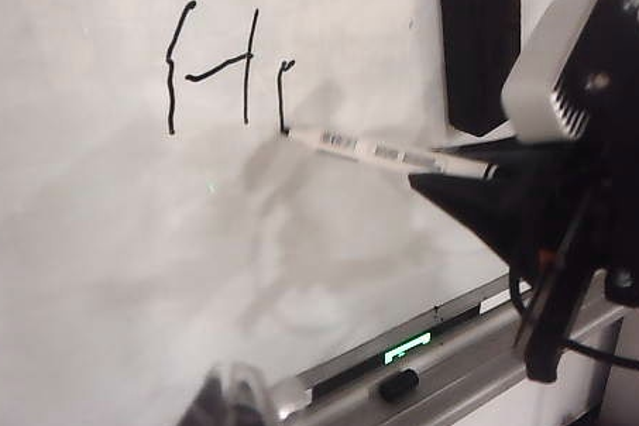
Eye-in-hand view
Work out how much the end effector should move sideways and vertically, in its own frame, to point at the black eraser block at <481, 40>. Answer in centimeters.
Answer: right: 13.6 cm, then down: 6.8 cm
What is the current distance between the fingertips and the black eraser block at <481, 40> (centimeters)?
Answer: 37.5 cm
